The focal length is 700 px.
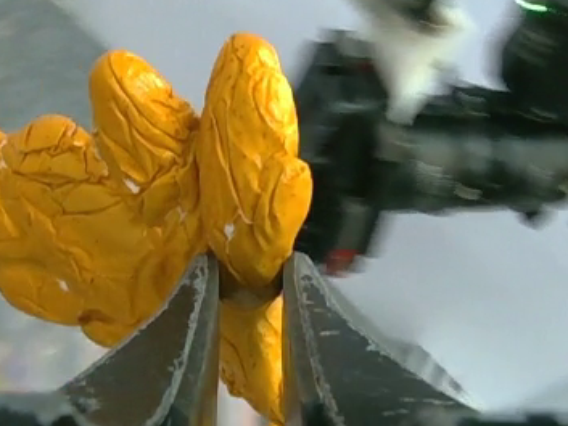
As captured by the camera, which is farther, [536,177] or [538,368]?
[538,368]

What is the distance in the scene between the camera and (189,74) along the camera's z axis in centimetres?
96.7

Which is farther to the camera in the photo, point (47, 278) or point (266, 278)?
point (47, 278)

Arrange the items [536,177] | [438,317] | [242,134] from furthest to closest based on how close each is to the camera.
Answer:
[438,317], [536,177], [242,134]

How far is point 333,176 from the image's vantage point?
30.8 centimetres

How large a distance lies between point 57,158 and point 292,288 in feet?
0.28

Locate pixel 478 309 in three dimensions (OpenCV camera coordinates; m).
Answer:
(0.253, 0.125, 0.924)

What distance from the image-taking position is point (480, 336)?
93.7 cm

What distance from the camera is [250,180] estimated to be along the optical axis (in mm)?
139

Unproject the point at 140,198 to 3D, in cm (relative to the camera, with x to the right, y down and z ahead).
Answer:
(-3.2, -0.3, 15.6)

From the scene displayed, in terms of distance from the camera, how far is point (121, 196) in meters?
0.17

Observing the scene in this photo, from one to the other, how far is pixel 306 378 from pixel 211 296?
3.7cm

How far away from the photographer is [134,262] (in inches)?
6.37

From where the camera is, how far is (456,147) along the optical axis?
0.32 meters

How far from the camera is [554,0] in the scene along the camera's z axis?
0.28 metres

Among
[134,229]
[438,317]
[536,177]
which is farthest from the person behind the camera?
[438,317]

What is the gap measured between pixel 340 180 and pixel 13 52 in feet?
2.12

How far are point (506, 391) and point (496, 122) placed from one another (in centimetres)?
71.5

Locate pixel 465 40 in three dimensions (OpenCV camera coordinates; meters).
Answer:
(0.211, -0.201, 0.807)

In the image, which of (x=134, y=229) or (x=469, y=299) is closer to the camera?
(x=134, y=229)

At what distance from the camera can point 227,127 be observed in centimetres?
13.9

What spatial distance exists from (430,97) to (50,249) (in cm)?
19.9

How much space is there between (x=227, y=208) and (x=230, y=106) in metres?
0.02
